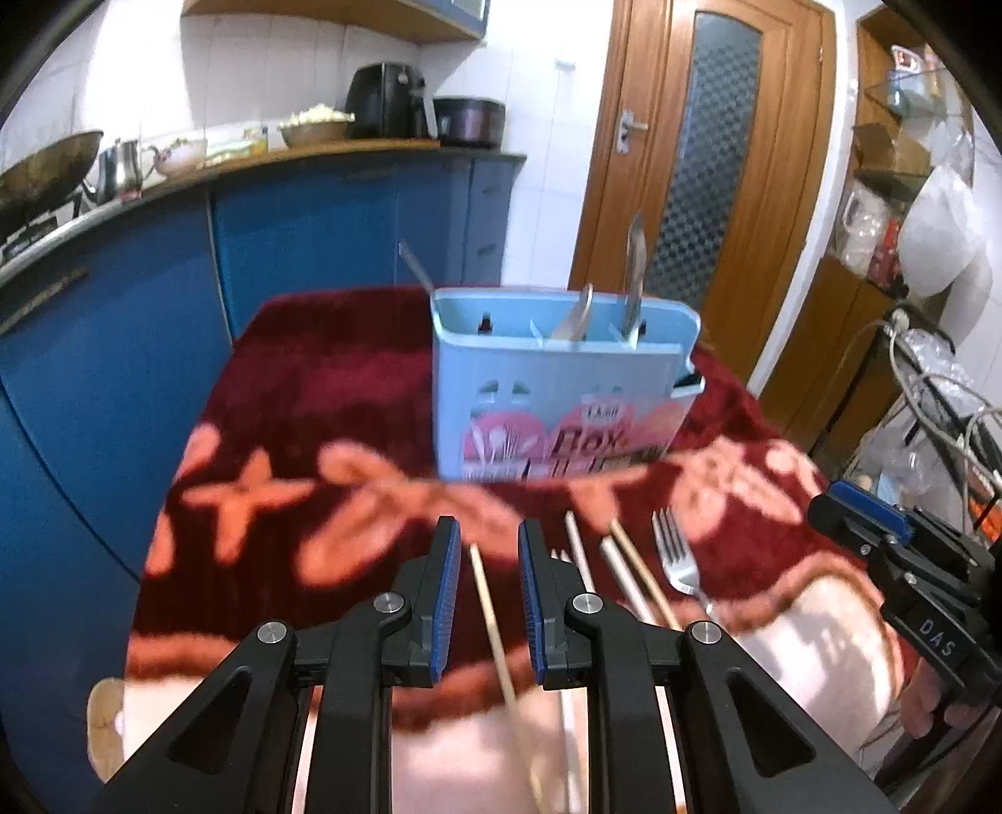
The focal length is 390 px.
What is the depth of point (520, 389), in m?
0.212
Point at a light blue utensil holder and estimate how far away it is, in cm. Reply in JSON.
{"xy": [506, 391], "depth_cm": 21.2}
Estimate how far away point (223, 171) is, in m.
0.343
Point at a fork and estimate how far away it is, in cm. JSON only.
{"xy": [680, 566], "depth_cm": 21.3}
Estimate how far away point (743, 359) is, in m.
1.361
